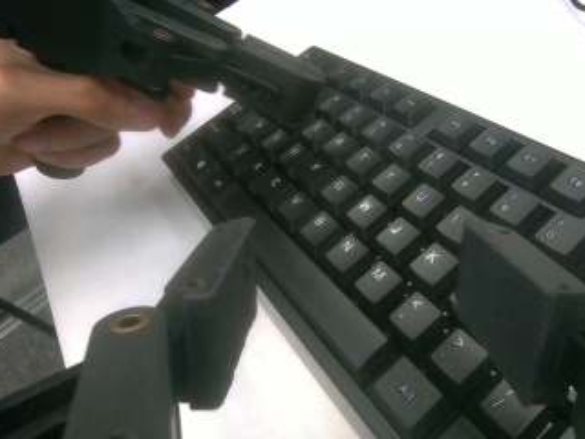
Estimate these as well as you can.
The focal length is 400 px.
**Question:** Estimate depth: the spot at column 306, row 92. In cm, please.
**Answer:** Estimated at 17.5 centimeters.

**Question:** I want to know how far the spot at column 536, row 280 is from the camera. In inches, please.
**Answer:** I'd say 2.6 inches.

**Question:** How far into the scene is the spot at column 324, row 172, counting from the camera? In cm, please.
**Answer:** Roughly 18.8 centimeters.

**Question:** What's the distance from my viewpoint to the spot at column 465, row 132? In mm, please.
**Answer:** 171 millimeters from the camera.

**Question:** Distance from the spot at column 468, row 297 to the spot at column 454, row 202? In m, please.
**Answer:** About 0.081 meters.

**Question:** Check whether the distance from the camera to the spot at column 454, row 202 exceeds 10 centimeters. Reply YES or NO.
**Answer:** YES

